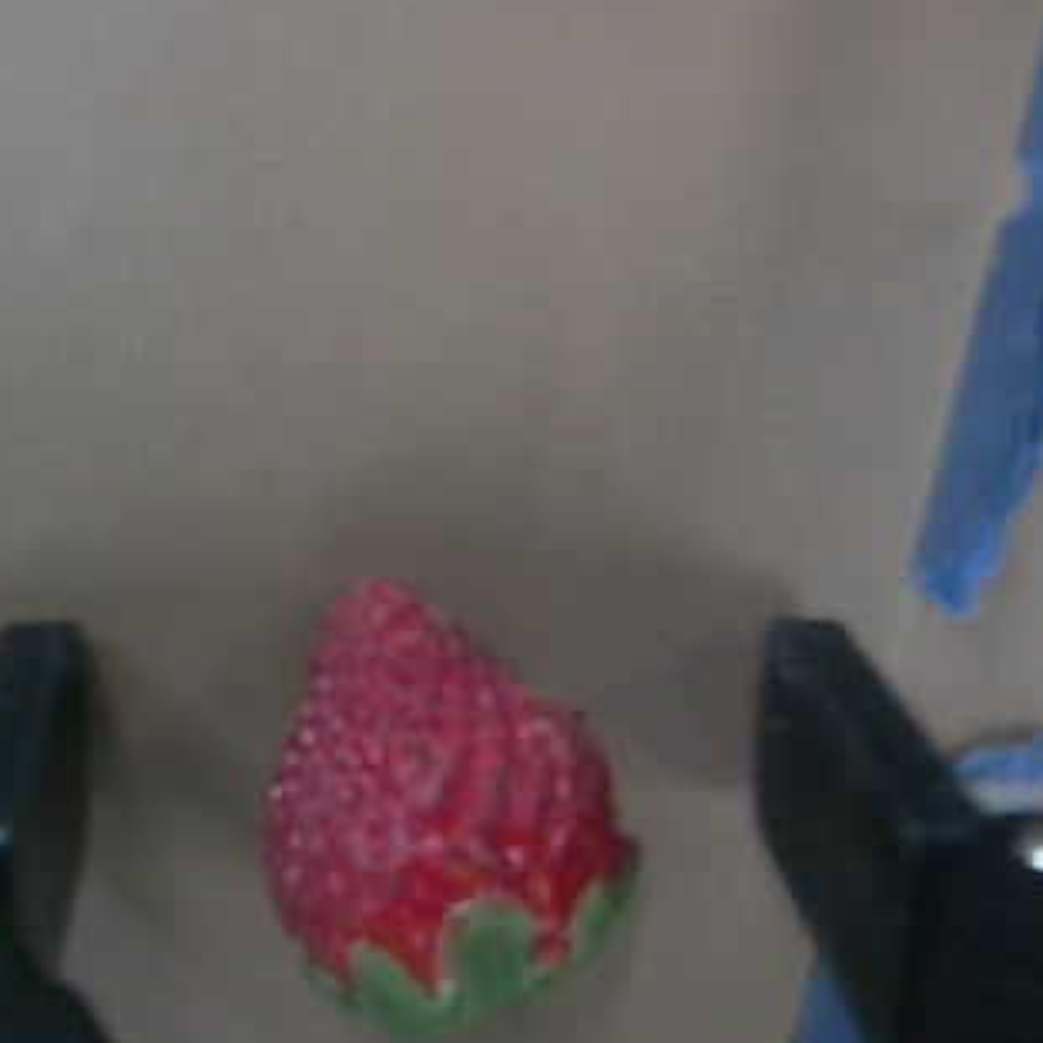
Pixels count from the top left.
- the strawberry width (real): 30 millimetres.
